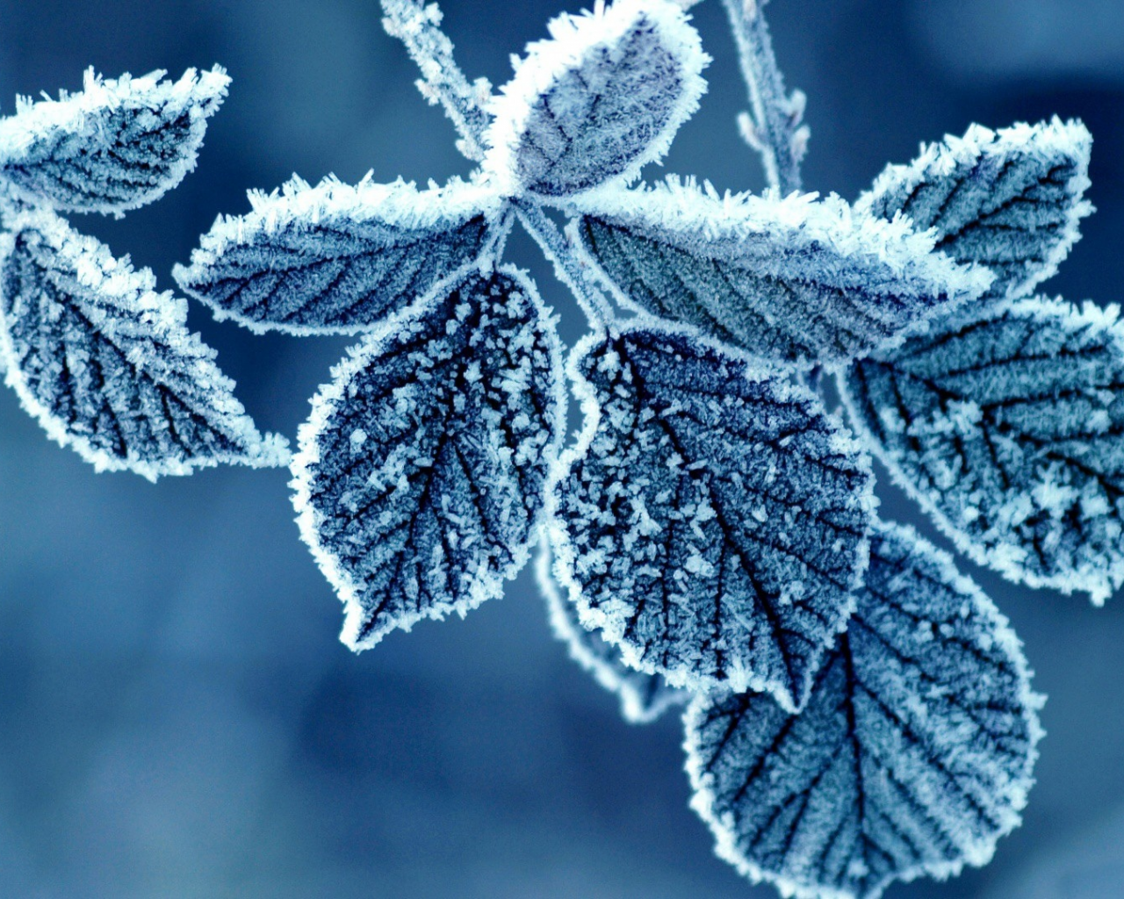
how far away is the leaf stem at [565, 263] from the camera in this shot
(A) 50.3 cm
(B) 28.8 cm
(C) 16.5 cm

C

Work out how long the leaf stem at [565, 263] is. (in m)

0.019 m

